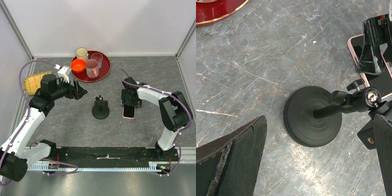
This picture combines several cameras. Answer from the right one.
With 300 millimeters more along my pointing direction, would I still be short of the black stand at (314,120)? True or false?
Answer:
false
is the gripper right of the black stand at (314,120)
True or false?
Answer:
true
